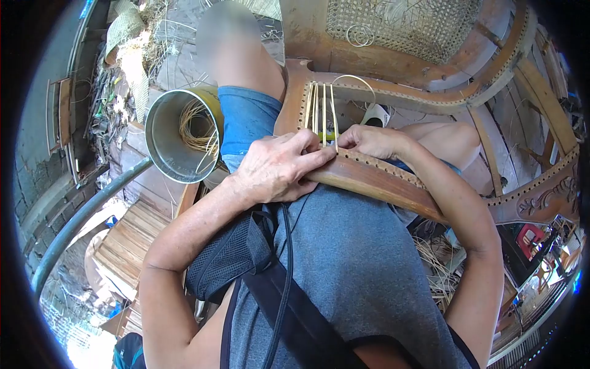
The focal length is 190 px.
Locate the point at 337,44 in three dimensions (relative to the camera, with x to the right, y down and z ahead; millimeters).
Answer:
(76, -311, 326)

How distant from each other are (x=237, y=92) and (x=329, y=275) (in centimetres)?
30.4

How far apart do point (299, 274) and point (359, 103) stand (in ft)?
2.348

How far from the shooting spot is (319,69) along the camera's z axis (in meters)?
0.398

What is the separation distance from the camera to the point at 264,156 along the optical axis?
0.231 metres

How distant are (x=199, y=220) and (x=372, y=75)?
1.604 feet

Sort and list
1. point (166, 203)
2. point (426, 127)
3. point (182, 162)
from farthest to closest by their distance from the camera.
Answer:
point (166, 203) → point (182, 162) → point (426, 127)

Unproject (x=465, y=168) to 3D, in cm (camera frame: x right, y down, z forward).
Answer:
(37.8, -3.9, 31.7)

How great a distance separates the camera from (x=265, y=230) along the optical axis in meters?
0.272

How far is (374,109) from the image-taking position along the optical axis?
67.1 centimetres

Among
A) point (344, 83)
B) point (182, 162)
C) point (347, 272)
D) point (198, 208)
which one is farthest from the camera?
point (182, 162)

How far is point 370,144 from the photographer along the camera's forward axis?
275 millimetres

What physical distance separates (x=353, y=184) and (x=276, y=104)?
0.193 metres

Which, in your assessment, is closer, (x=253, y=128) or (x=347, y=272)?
(x=347, y=272)

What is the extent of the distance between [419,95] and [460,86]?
0.559ft

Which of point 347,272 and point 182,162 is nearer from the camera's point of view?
point 347,272

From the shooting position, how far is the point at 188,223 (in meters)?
0.238

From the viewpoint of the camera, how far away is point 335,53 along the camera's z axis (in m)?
0.351

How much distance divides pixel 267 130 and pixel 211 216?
0.174 metres

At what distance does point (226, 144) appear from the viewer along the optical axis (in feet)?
1.207

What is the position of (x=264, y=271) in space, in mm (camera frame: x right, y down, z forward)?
(-45, 104, 206)

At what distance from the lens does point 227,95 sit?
0.283m

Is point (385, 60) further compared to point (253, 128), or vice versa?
point (385, 60)
